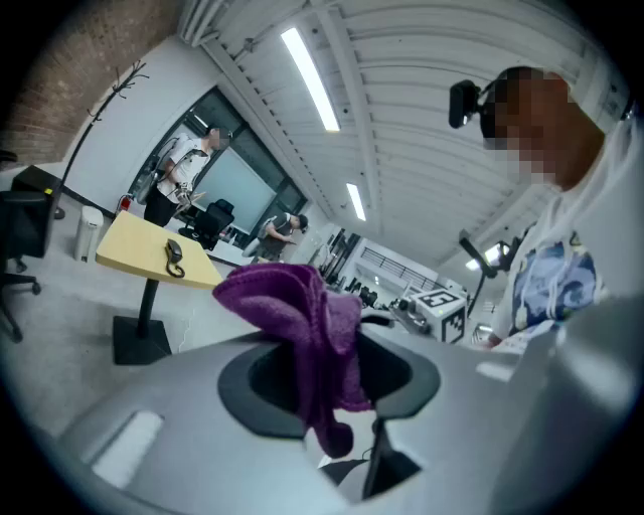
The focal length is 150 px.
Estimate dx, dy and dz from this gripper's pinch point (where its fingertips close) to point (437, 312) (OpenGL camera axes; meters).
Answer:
(0.148, -0.029, -0.057)

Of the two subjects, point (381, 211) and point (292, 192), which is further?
point (292, 192)

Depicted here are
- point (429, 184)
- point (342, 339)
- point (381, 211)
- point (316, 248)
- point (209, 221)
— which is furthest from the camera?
point (316, 248)

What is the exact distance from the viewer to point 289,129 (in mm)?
2259

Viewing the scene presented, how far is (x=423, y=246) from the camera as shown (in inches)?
130.11

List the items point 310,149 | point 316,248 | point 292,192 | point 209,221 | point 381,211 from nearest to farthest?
point 209,221, point 310,149, point 381,211, point 292,192, point 316,248

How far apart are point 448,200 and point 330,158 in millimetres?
2080

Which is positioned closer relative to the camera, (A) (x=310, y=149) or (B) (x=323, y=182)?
(A) (x=310, y=149)

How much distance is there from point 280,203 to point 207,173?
1.823m

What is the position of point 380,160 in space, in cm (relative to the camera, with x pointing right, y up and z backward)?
(86.5, 132.5, -192.1)

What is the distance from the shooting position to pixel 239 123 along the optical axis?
2047 millimetres

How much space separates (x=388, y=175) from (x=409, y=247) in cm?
244.3

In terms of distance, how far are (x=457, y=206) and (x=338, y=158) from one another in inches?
81.72

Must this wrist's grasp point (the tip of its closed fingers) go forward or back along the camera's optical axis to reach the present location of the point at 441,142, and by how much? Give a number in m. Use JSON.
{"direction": "forward", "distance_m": 1.031}

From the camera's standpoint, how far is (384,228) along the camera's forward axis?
371.9 cm

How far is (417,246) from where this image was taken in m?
3.495

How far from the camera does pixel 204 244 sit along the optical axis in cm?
182.4

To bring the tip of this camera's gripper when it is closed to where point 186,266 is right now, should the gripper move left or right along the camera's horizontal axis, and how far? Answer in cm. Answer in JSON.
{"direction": "left", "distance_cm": 65.1}

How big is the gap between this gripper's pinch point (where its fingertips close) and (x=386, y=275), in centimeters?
572.6

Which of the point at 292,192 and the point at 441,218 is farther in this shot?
the point at 292,192

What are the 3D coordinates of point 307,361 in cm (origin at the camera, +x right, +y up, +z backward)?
(-0.8, -6.7, -8.0)

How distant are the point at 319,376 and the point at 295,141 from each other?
10.939ft

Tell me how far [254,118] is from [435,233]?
12.998 ft

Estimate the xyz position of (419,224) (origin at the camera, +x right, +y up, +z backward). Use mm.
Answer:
(1964, 540, -2712)

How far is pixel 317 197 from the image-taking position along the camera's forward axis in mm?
4112

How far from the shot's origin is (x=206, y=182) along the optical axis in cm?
214.7

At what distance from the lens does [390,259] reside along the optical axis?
5239mm
